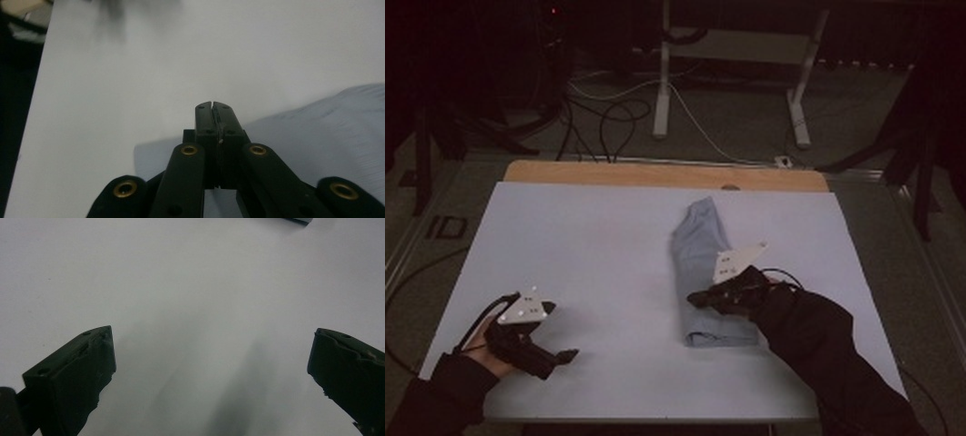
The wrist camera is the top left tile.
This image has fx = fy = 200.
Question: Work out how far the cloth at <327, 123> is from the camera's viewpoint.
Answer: 17.6 centimeters

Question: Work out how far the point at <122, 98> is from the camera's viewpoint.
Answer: 20.5 centimeters

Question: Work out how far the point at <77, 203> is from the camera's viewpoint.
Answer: 15.6 centimeters

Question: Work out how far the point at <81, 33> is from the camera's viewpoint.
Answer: 25.6 centimeters

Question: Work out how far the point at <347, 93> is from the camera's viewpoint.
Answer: 19.0 centimeters

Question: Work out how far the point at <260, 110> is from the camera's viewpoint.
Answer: 19.7 centimeters

